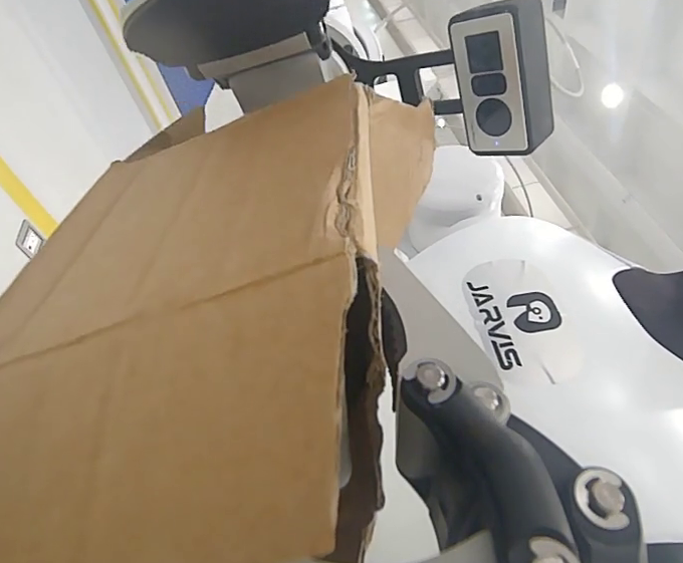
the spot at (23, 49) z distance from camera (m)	1.85
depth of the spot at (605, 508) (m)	0.07
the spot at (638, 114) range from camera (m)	4.89
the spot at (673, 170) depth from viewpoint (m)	4.72
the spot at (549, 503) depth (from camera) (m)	0.07
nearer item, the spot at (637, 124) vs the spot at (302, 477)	spot at (302, 477)
